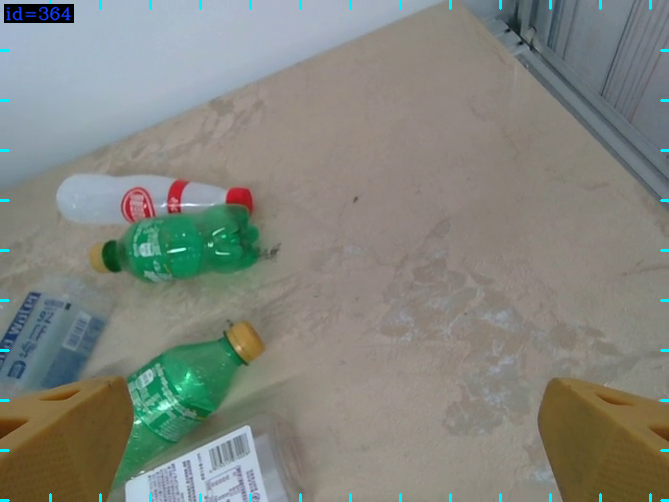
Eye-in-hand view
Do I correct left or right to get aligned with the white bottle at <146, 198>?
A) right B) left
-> B)
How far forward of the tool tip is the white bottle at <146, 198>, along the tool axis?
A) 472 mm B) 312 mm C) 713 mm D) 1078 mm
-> B)
